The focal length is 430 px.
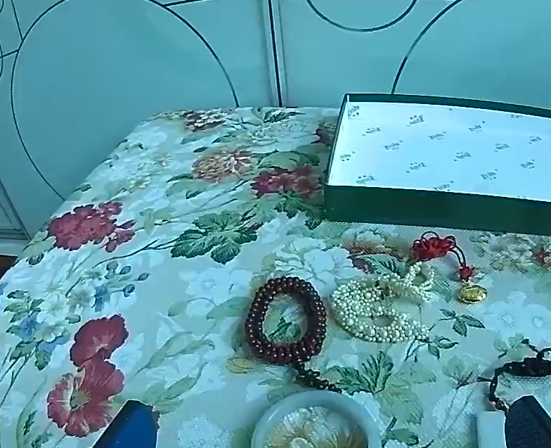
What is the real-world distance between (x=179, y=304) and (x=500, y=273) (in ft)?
0.795

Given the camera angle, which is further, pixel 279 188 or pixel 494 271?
pixel 279 188

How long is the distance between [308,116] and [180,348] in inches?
14.15

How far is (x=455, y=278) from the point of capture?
0.962 ft

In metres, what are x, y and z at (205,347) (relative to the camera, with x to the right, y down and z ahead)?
(-0.048, 0.080, 0.276)

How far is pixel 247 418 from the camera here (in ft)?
0.757

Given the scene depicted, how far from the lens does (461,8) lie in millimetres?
460

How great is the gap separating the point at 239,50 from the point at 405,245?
401 millimetres

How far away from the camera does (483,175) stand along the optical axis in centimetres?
39.4

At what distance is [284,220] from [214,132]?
0.221 m

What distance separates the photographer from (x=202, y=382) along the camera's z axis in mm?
254

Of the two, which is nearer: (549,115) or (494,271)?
(494,271)

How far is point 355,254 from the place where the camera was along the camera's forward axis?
326mm

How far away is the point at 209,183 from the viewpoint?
0.439 meters

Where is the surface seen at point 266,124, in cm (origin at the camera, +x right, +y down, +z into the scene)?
(-1.4, -12.6, 53.7)

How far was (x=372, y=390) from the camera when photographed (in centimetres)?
23.3

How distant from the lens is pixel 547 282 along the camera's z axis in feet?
0.908

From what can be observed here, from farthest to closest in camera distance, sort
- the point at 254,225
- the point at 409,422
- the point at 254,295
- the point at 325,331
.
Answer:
the point at 254,225
the point at 254,295
the point at 325,331
the point at 409,422

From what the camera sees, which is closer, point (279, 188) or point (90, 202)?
point (279, 188)

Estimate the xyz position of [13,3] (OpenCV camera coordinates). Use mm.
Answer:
(-478, -409, 597)

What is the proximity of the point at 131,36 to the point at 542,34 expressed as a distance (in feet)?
1.911

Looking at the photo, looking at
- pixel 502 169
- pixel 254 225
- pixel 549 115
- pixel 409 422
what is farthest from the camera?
pixel 549 115

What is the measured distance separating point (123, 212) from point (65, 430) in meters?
0.237
